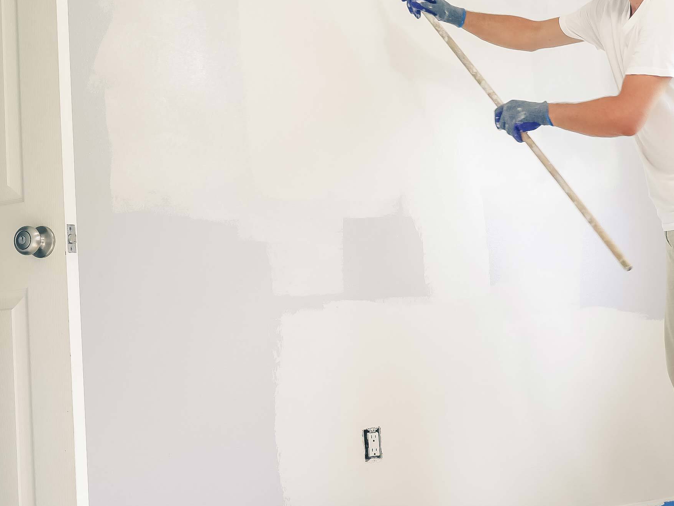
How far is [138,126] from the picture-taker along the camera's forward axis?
2.23m

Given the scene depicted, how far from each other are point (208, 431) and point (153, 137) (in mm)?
788

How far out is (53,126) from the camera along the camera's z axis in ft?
5.45

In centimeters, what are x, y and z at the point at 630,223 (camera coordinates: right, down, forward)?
(95, -10, 280)

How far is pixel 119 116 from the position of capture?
2.22 meters

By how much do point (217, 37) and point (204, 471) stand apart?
117cm

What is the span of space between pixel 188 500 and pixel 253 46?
1.24m

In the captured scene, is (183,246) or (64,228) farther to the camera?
(183,246)

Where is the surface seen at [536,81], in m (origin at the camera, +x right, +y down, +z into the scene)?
(0.63, -0.54, 2.70)

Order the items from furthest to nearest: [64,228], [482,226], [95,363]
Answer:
1. [482,226]
2. [95,363]
3. [64,228]

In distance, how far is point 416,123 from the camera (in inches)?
99.8

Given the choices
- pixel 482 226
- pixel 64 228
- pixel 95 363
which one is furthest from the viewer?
pixel 482 226

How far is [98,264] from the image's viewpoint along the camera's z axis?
2168 mm

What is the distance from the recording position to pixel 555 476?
2.57 m

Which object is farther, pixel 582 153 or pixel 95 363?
pixel 582 153

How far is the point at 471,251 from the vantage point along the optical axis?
8.42ft

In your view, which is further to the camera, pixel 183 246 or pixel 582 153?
pixel 582 153

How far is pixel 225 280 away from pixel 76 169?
0.49m

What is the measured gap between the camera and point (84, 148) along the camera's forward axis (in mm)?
2188

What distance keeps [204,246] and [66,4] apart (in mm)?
747

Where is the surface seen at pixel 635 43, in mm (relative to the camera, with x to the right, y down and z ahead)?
(693, -487, 1986)

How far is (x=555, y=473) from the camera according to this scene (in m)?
2.58

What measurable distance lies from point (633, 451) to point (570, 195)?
87 centimetres
